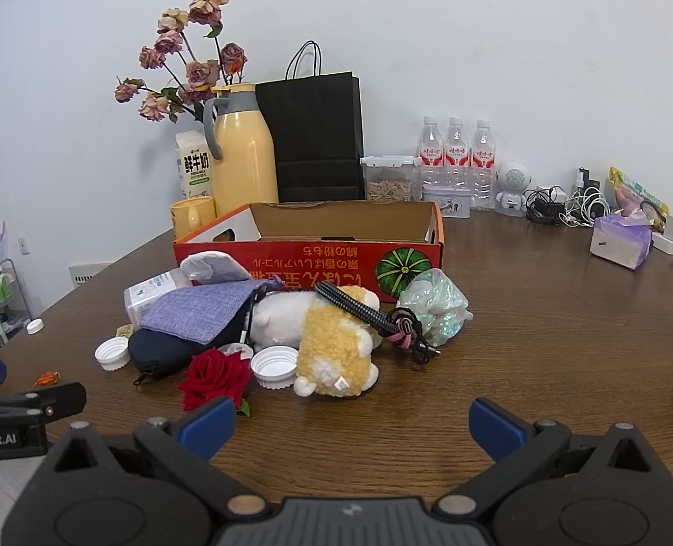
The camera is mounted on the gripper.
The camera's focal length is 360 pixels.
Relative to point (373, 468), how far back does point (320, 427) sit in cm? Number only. 3.7
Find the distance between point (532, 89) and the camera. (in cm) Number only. 71.6
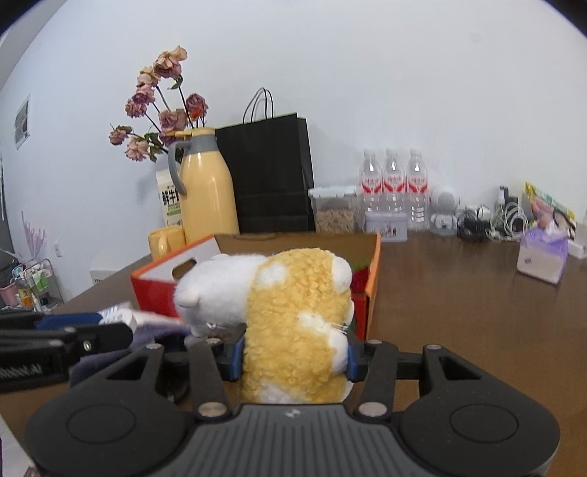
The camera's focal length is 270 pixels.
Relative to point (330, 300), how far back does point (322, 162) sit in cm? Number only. 61.4
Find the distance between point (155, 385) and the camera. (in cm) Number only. 6.4
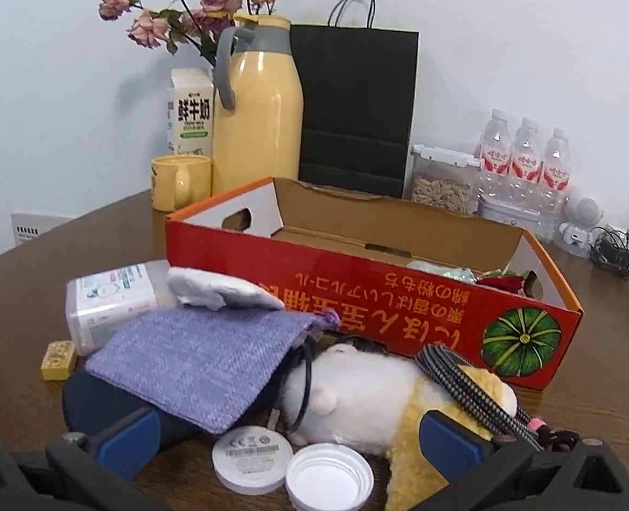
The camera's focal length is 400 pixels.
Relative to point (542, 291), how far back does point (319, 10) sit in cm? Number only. 38.6
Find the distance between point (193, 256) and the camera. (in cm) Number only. 32.1
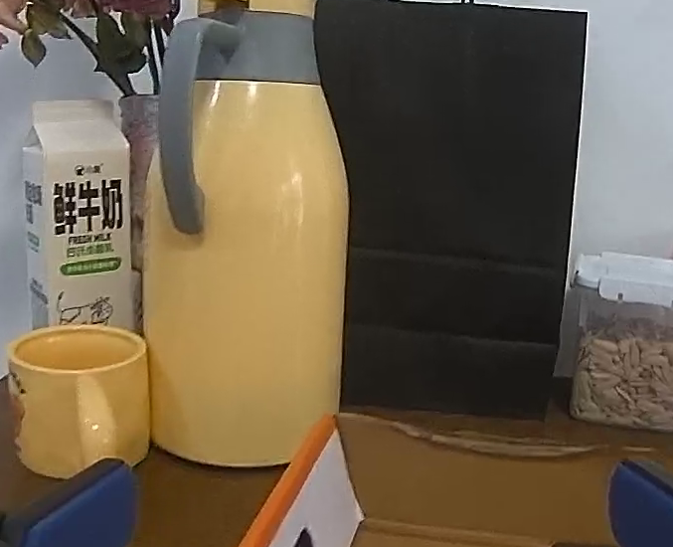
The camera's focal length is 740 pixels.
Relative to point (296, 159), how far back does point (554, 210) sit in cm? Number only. 9.8
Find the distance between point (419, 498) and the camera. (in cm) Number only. 40.6
